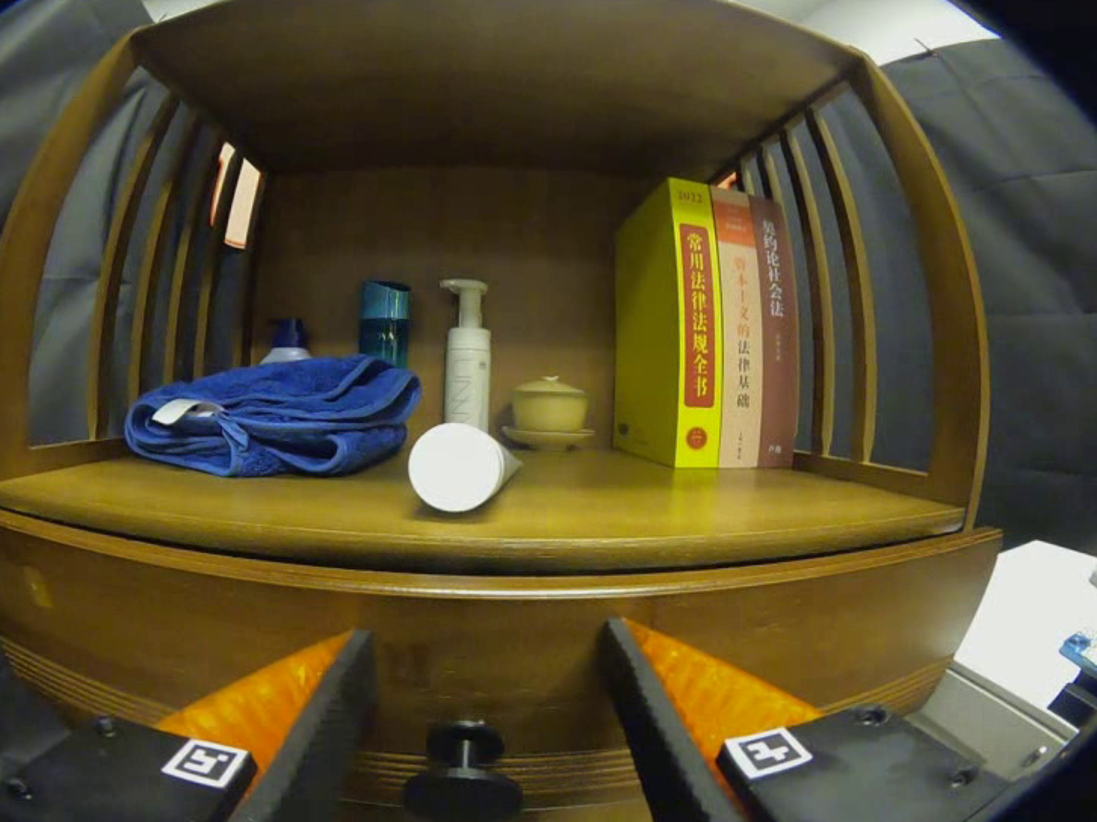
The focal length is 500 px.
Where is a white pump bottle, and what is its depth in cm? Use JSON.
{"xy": [464, 381], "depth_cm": 48.0}
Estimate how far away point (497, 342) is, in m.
0.521
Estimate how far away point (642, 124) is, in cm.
39.5
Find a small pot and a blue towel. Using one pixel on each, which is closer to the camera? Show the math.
Small pot: at (552, 404), depth ~ 46.2 cm
Blue towel: at (296, 414), depth ~ 28.4 cm
Compare the depths: 28.4 < 46.2
Closer to the camera: blue towel
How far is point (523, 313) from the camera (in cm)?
51.6
